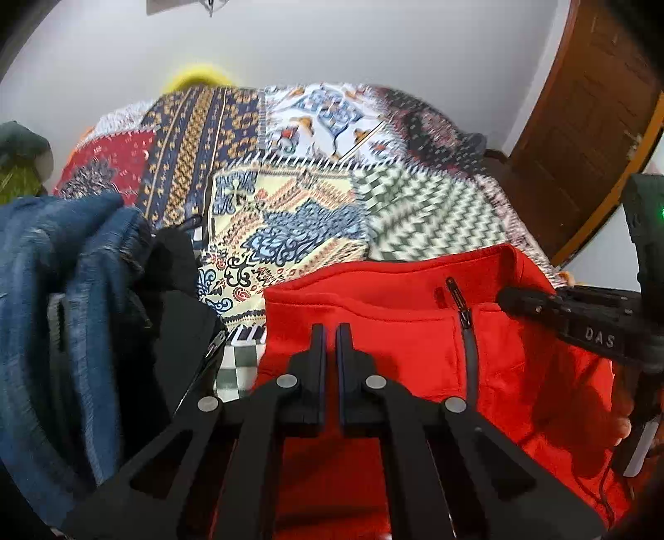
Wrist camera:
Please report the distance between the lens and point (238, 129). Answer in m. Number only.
0.272
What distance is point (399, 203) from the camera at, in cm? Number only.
26.9
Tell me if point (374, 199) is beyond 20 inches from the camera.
no
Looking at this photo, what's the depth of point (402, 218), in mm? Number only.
255
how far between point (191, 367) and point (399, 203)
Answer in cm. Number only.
24.9
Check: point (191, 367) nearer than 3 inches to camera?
no
